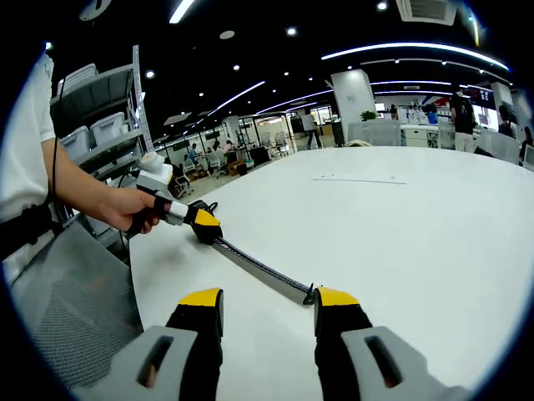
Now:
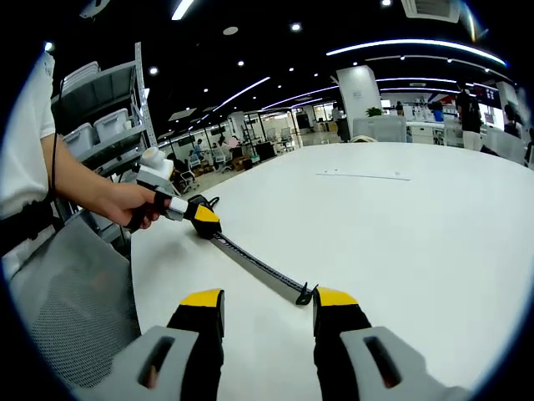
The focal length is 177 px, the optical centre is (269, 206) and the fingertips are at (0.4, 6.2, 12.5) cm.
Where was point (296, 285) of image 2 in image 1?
[302, 286]
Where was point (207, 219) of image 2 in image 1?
[208, 223]
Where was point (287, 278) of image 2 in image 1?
[292, 280]
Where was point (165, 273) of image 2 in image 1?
[166, 277]
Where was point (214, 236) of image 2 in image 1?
[215, 242]
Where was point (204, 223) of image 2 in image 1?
[204, 227]
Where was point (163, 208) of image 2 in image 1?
[164, 212]
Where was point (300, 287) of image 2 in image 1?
[306, 288]
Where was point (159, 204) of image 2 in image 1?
[159, 208]
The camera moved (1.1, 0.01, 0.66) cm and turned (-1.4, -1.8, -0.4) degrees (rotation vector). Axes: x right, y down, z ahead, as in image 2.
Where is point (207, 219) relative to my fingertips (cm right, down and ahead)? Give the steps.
Same point in image 1: (208, 223)
Lens distortion: small
With the camera's turn undone = (208, 223) rotated by (1.4, 1.8, 0.4) degrees = (214, 218)
Parallax in x = 214 - 207 = 7 px, too small to triangulate
Estimated depth: about 32.5 cm
Right of the camera: about -11.9 cm
Down from the camera: about 2.4 cm
Offset = (right, down, depth) - fingertips = (-11.9, 2.4, 32.5) - (0.4, 6.2, 12.5) = (-12.3, -3.8, 20.0) cm
Is that point where the fingertips would close? no
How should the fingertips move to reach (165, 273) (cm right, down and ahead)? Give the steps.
Same point in image 1: (166, 277)
Lens distortion: too large to triangulate
Estimated depth: about 26.7 cm
Right of the camera: about -19.0 cm
Down from the camera: about 12.2 cm
Offset = (right, down, depth) - fingertips = (-19.0, 12.2, 26.7) - (0.4, 6.2, 12.5) = (-19.4, 6.0, 14.2) cm
Is that point where the fingertips would close? no
